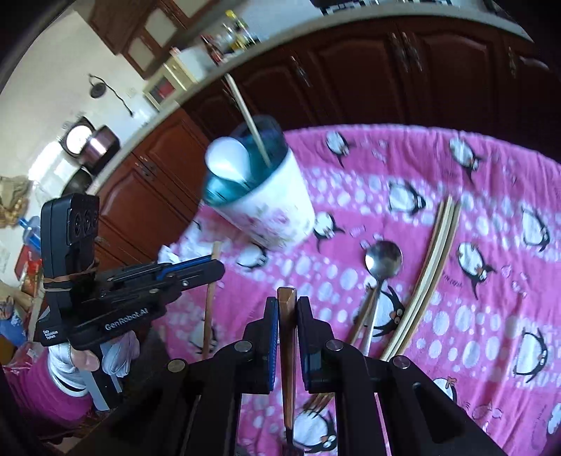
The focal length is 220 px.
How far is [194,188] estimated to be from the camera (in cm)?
120.9

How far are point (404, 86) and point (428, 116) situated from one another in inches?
5.93

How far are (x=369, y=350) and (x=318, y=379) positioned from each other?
0.444ft

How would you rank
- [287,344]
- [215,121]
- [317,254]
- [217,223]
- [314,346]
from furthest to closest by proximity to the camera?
[215,121]
[217,223]
[317,254]
[287,344]
[314,346]

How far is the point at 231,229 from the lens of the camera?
37.3 centimetres

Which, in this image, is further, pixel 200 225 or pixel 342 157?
pixel 200 225

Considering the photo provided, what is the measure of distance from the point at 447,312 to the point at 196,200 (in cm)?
133.5

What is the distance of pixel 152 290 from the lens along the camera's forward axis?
0.420 ft

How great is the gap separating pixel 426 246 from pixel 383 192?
0.318ft

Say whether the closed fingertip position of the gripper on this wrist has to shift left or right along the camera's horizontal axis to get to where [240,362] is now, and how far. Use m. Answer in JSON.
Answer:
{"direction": "left", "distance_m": 0.017}

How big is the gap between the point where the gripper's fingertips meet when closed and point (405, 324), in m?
0.12

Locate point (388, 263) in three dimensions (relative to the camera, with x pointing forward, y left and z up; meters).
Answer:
(0.207, -0.111, -0.014)

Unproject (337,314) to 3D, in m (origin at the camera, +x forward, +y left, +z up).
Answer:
(0.210, -0.057, -0.066)

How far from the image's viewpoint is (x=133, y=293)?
4.80 inches

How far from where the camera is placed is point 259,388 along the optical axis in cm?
6.7

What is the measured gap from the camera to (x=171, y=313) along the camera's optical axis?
0.33 metres

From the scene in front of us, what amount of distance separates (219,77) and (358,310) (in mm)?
1105

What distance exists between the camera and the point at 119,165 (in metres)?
0.80

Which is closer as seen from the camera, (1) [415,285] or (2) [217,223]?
(1) [415,285]

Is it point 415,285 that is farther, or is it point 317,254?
point 317,254

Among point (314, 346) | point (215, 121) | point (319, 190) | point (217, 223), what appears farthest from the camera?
point (215, 121)

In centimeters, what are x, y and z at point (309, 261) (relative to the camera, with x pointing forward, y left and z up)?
(26.2, -3.3, -1.5)

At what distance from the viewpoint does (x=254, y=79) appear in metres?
0.73

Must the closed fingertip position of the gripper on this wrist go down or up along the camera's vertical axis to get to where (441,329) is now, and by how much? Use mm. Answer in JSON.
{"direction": "down", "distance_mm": 36}

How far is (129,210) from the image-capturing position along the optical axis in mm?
907

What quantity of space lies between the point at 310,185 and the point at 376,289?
0.20 m

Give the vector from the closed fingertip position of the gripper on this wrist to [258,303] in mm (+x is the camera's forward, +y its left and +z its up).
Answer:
(134, 31, -30)
